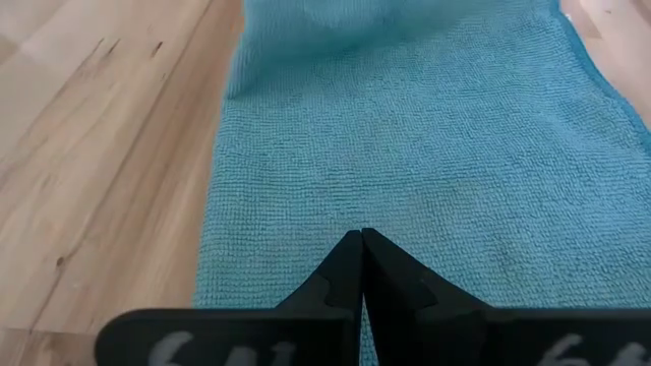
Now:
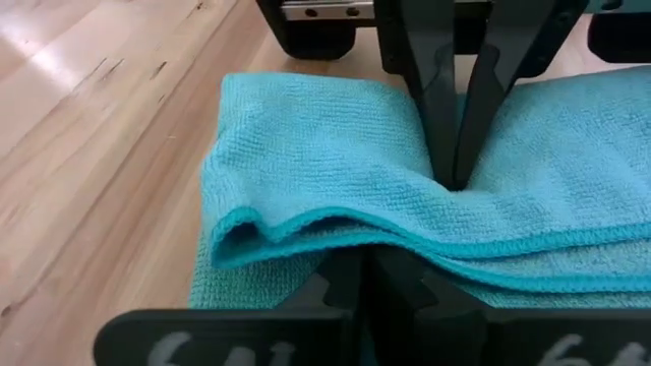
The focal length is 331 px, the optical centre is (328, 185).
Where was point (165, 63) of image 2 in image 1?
[161, 43]
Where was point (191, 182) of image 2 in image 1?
[203, 148]
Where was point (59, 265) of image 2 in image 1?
[97, 224]
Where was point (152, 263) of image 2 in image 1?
[179, 217]
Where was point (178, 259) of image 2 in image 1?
[202, 212]
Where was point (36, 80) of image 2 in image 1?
[37, 63]
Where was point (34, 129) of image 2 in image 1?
[46, 109]
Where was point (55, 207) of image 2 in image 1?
[82, 177]
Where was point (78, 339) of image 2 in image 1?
[126, 279]
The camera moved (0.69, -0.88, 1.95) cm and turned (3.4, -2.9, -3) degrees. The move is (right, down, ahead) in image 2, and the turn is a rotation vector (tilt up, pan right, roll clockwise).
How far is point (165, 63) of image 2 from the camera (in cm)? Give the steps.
Match in image 1: (161, 43)
Lens distortion: small
With the camera's turn undone = (161, 43) rotated by (-3.4, 2.9, 3) degrees = (192, 61)
Disparity in x = 192 - 165 = 27 px
Pixels from centre = 192 - 328 = -136 px
Depth = (focal length * move right - pixels from centre * move ahead) / disparity = (331 * 0.69 - (-136) * 1.95) / 27 = (228.39 - (-265.2)) / 27 = 493.59 / 27 = 18.3 cm
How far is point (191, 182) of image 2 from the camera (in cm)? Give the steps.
Match in image 1: (203, 148)
Lens distortion: small
With the camera's turn undone = (203, 148) rotated by (-3.4, 2.9, 3) degrees = (224, 162)
Disparity in x = 224 - 191 = 33 px
Pixels from centre = 224 - 328 = -104 px
Depth = (focal length * move right - pixels from centre * move ahead) / disparity = (331 * 0.69 - (-104) * 1.95) / 33 = (228.39 - (-202.8)) / 33 = 431.19 / 33 = 13.1 cm
